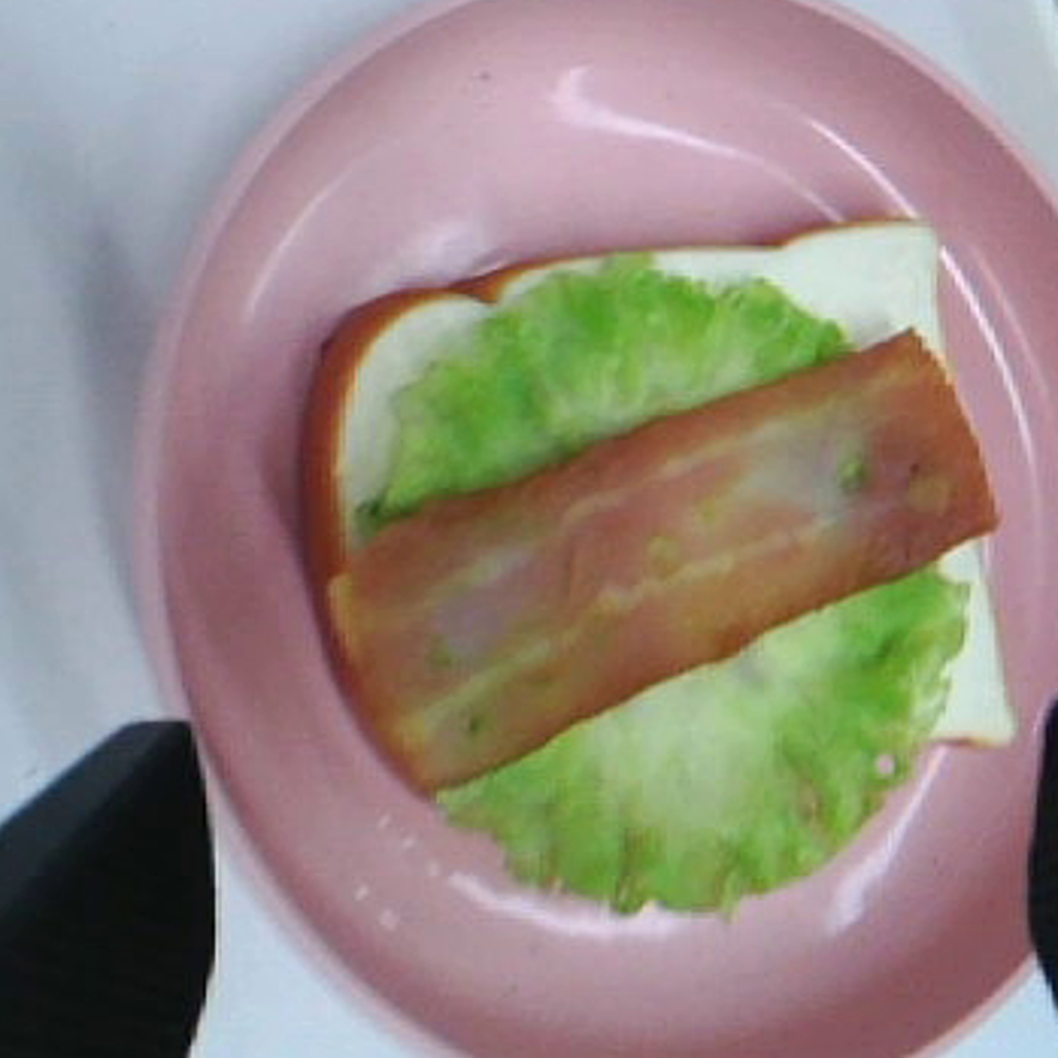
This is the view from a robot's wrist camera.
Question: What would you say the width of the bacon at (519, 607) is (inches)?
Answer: 1.7 in

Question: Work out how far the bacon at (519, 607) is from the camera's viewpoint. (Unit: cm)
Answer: 24.6 cm

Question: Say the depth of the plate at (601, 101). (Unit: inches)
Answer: 11.4 in

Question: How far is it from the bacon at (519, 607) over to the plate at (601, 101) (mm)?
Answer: 103 mm

